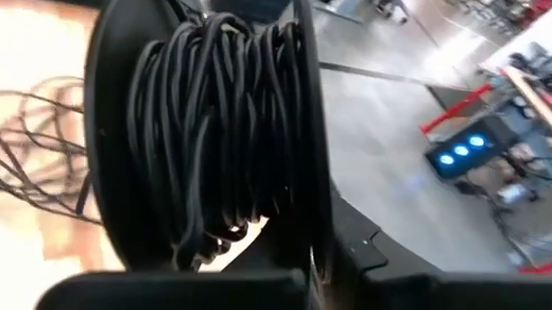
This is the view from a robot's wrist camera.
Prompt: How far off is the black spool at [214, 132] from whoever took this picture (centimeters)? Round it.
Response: Its depth is about 9 centimeters.

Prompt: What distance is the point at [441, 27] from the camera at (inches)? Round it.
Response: Roughly 193 inches from the viewpoint.

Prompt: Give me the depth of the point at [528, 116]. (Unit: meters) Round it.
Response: The depth is 2.47 meters.

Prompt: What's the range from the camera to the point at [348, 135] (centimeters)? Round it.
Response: Maybe 211 centimeters.

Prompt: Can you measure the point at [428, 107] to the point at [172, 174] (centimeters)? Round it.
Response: I'd say 334 centimeters.

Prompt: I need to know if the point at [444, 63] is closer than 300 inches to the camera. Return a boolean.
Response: True

